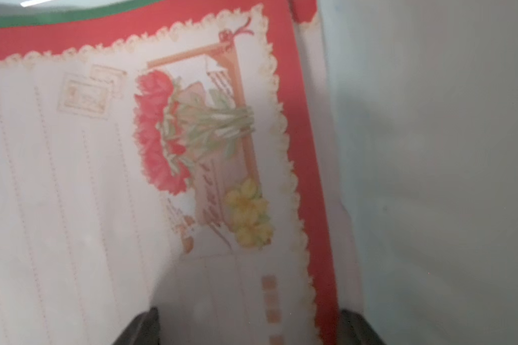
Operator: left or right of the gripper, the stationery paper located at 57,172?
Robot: Relative to my fingers, the stationery paper located at 57,172 is on my left.
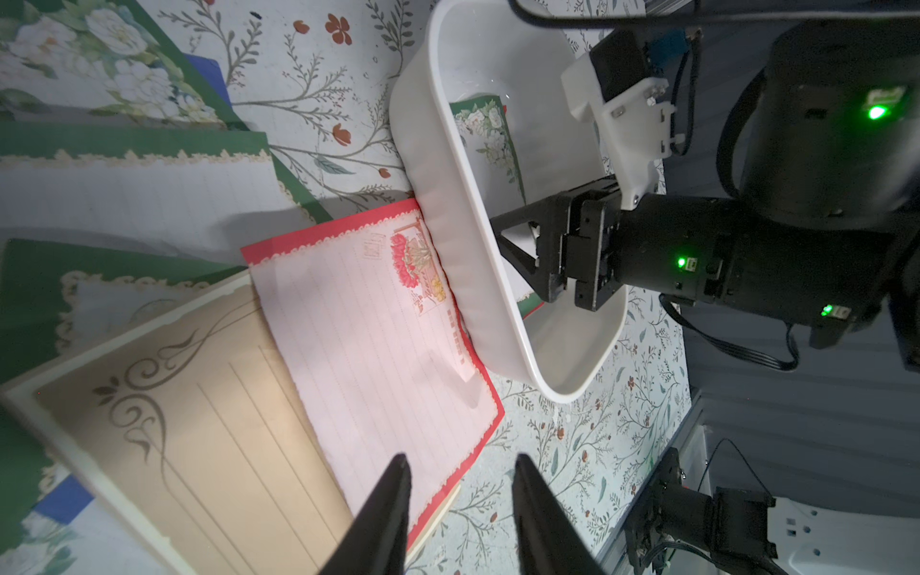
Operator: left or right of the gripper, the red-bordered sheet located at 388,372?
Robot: Relative to my fingers, the red-bordered sheet located at 388,372 is on my left.
